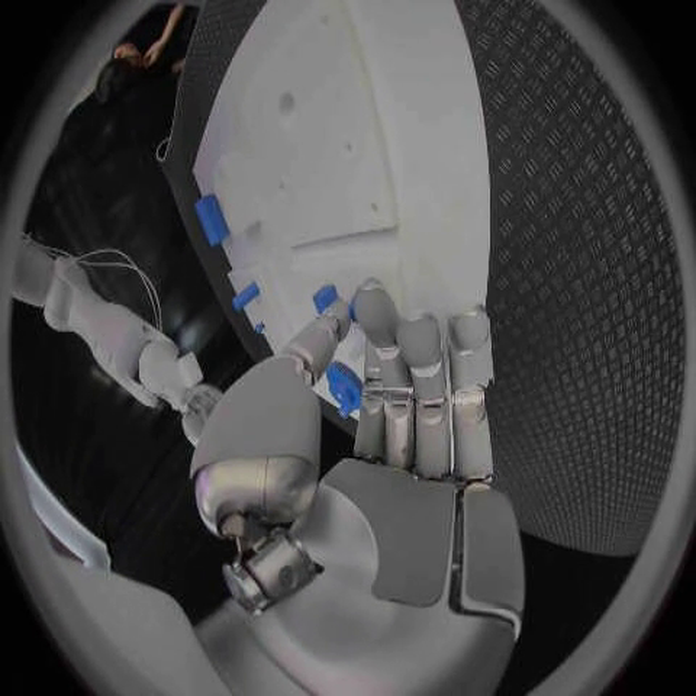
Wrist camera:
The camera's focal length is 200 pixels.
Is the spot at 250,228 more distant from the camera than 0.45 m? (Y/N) N.
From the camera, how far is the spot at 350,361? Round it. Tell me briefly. Close to 0.22 m.
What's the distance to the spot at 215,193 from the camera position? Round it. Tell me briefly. Looks like 0.21 m.
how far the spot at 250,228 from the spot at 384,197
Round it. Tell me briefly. 0.18 m
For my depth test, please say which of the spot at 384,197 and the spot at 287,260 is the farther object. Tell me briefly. It would be the spot at 287,260.
